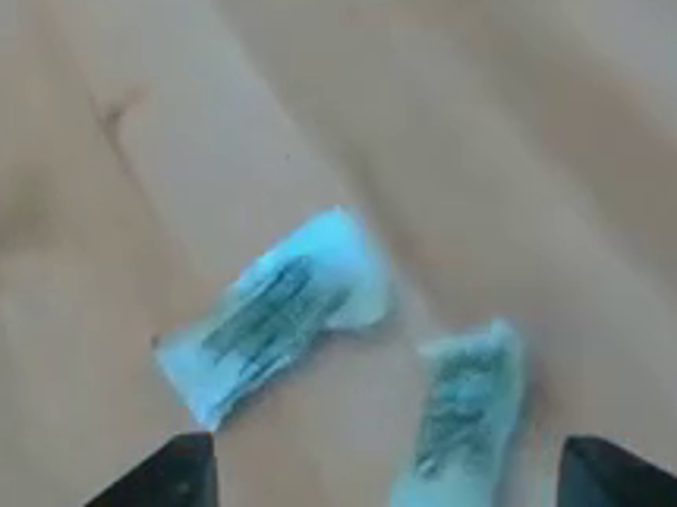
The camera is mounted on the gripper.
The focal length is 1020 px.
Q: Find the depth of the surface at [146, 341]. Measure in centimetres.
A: 25.9
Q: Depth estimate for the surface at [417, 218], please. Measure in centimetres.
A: 25.6
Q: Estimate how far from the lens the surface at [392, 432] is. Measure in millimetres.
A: 233
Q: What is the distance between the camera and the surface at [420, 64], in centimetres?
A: 27.6
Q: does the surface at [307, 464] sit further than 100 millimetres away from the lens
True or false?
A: true
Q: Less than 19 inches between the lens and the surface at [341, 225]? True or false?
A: true
